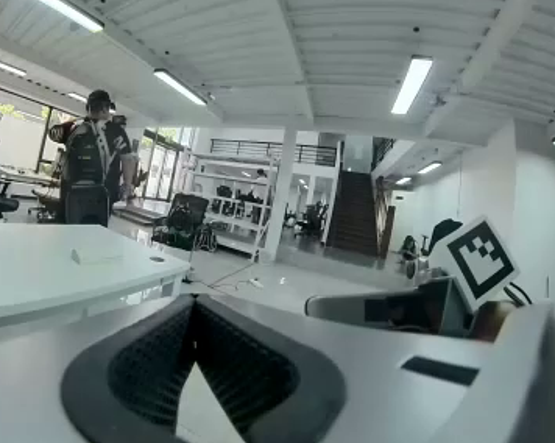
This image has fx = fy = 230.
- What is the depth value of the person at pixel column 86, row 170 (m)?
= 1.16
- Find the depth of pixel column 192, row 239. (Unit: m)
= 2.48
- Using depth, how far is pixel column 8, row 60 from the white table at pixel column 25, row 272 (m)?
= 4.82
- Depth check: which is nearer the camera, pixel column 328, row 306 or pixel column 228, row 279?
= pixel column 328, row 306
